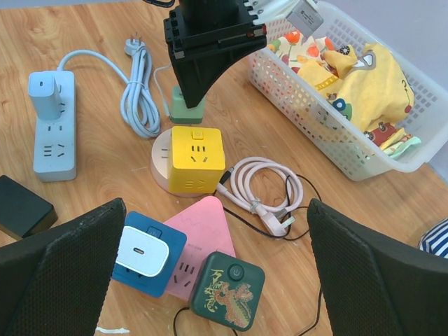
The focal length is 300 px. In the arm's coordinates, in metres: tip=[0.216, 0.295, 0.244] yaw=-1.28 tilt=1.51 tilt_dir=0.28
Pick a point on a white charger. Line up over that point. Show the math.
White charger: at (142, 255)
Where the gripper would land: (166, 305)
Gap right in the image ~ -0.032 m
Gap up in the image ~ 0.007 m
Image right, in the arm's axes = (cos(yaw), sin(yaw)) = (cos(-1.28), sin(-1.28)) = (0.287, -0.958)
Image up, in the arm's axes = (-sin(yaw), cos(yaw)) = (0.958, 0.287)
Move = gap right * image right + gap up * image up = -0.032 * (0.287, -0.958) + 0.007 * (0.958, 0.287) = (-0.002, 0.033) m
Target = tip + move = (0.216, 0.295) + (-0.002, 0.033) = (0.214, 0.328) m
Distance to move = sqrt((-0.002)**2 + 0.033**2) = 0.033 m
Lined up before moving (within 0.02 m)? 0.033 >= 0.02, so no
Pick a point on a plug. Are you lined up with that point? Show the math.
Plug: at (6, 206)
Where the gripper would land: (166, 305)
Gap right in the image ~ -0.179 m
Gap up in the image ~ 0.079 m
Image right, in the arm's axes = (cos(yaw), sin(yaw)) = (cos(-1.28), sin(-1.28)) = (0.287, -0.958)
Image up, in the arm's axes = (-sin(yaw), cos(yaw)) = (0.958, 0.287)
Move = gap right * image right + gap up * image up = -0.179 * (0.287, -0.958) + 0.079 * (0.958, 0.287) = (0.024, 0.194) m
Target = tip + move = (0.216, 0.295) + (0.024, 0.194) = (0.240, 0.489) m
Distance to move = sqrt(0.024**2 + 0.194**2) = 0.195 m
Lined up (within 0.02 m)? 0.195 >= 0.02, so no
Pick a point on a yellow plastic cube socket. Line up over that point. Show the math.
Yellow plastic cube socket: at (196, 154)
Where the gripper would land: (166, 305)
Gap right in the image ~ 0.006 m
Gap up in the image ~ 0.140 m
Image right, in the arm's axes = (cos(yaw), sin(yaw)) = (cos(-1.28), sin(-1.28)) = (0.287, -0.958)
Image up, in the arm's axes = (-sin(yaw), cos(yaw)) = (0.958, 0.287)
Move = gap right * image right + gap up * image up = 0.006 * (0.287, -0.958) + 0.140 * (0.958, 0.287) = (0.136, 0.034) m
Target = tip + move = (0.216, 0.295) + (0.136, 0.034) = (0.352, 0.329) m
Distance to move = sqrt(0.136**2 + 0.034**2) = 0.140 m
Lined up before moving (within 0.02 m)? 0.140 >= 0.02, so no
